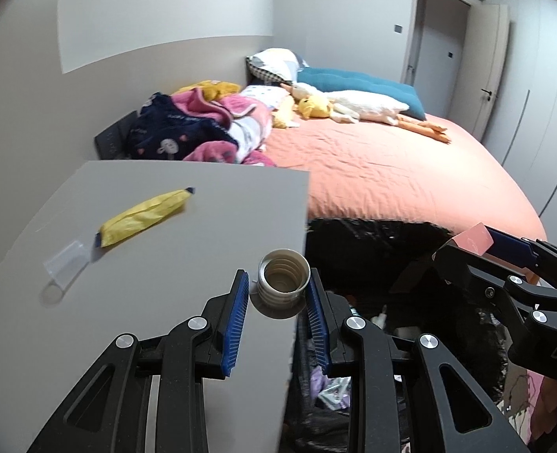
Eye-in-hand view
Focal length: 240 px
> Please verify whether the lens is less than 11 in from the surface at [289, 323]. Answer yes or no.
Yes.
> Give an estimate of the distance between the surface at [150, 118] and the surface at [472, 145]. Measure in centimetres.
199.2 cm.
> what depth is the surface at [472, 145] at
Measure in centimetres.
131.6 cm.
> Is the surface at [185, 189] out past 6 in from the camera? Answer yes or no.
Yes.
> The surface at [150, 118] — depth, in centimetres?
50.6 cm.
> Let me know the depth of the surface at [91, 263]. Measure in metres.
0.232 m.
